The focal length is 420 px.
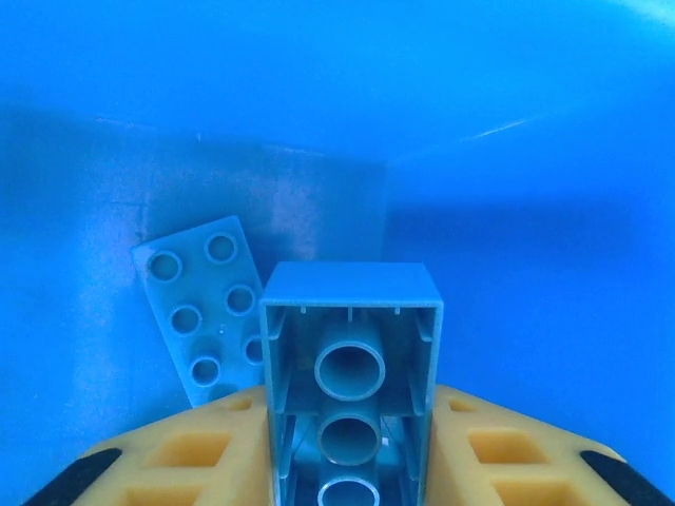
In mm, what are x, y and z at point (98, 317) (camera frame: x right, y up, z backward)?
(-76, -20, -127)

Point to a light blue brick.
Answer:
(351,348)

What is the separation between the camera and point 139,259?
11.5cm

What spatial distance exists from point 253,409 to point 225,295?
49 millimetres

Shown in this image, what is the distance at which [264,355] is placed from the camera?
0.245ft

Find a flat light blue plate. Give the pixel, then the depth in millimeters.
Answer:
(201,306), 120 millimeters

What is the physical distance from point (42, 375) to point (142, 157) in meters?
0.072

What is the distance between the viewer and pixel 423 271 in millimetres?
83

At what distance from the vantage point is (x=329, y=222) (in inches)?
5.74

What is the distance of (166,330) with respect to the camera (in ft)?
0.387

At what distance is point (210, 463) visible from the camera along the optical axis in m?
0.070

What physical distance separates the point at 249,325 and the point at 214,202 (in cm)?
4.0

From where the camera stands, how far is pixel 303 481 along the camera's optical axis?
0.288 feet

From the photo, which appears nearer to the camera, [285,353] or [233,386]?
[285,353]

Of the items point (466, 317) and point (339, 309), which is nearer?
point (339, 309)

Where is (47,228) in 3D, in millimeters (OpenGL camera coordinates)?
(-85, 7, -119)

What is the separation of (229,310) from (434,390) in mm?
66

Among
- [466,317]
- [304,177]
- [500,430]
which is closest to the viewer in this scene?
[500,430]

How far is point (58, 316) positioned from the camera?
12.2 centimetres
